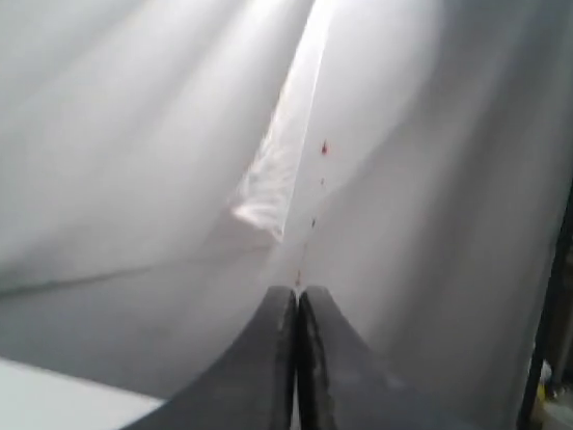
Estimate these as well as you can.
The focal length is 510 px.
Operator: Okay, the point at (544, 260) versus the point at (567, 377): which one's closer to the camera? Return JSON.
Robot: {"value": "point at (544, 260)"}
Operator: distance camera the point at (481, 271)
Answer in inches. Return JSON.
Robot: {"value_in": 39.3}
Operator: i need the depth for the point at (264, 259)
Answer in inches. Return JSON.
Robot: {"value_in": 37.5}
